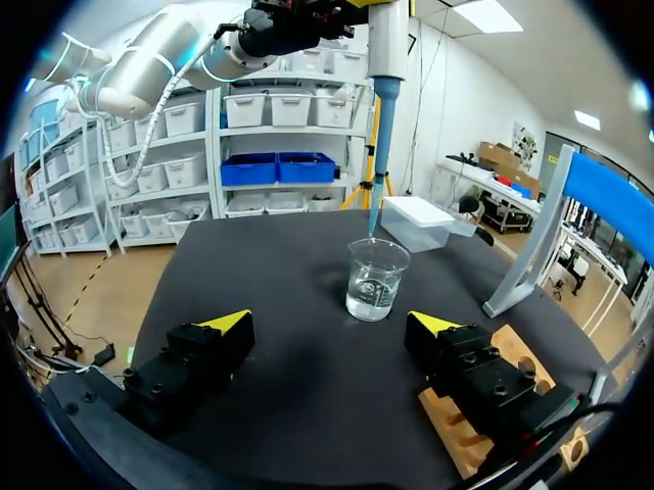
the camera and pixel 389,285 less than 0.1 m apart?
No
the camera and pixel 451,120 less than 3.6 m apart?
Yes
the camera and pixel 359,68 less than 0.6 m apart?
No
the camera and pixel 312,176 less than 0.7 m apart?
No
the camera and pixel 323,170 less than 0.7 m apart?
No
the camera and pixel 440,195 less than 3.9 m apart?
Yes
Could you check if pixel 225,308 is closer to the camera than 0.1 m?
No
